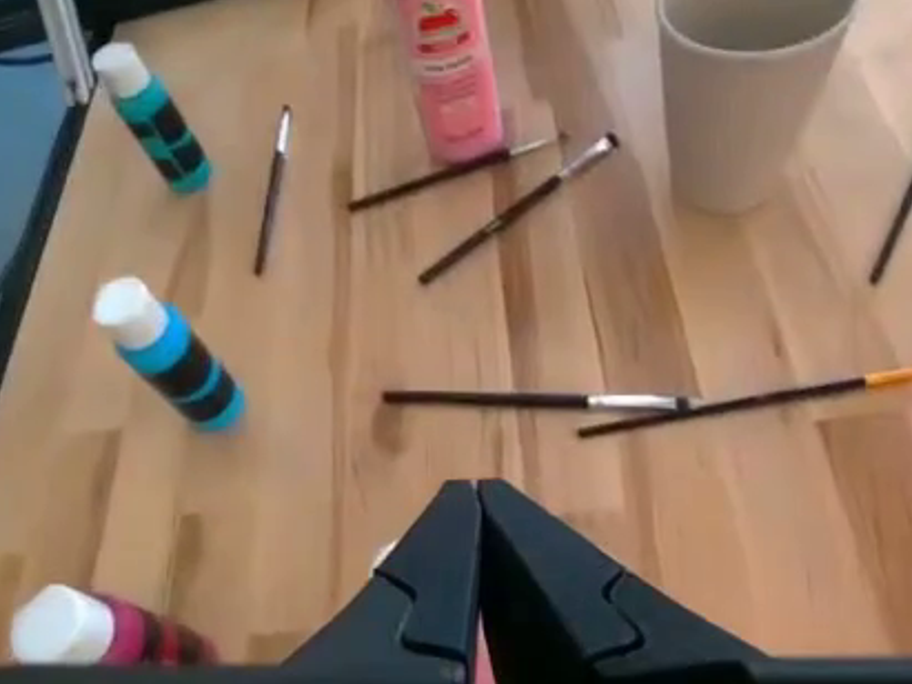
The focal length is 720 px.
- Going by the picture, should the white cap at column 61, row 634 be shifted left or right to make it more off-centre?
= left
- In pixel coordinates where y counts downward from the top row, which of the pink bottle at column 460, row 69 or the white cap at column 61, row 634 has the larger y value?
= the white cap
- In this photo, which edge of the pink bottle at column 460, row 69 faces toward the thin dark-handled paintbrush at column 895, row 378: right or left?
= right
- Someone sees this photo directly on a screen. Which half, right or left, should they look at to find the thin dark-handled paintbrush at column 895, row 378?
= right
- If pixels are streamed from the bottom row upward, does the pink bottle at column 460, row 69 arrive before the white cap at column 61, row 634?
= no
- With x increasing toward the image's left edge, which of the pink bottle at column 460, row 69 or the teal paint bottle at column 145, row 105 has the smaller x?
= the pink bottle
